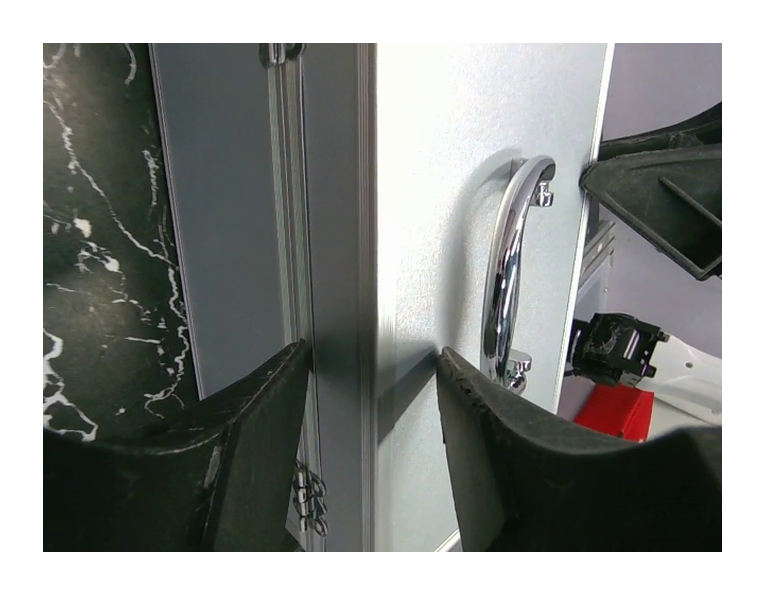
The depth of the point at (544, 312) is 206 millimetres.
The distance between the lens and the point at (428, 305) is 135 millimetres.
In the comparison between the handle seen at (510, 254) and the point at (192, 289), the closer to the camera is the handle seen at (510, 254).
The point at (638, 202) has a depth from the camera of 200 millimetres.
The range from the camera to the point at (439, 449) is 163 millimetres.
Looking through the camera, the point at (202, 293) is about 207 millimetres away.
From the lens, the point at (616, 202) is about 201 millimetres away.
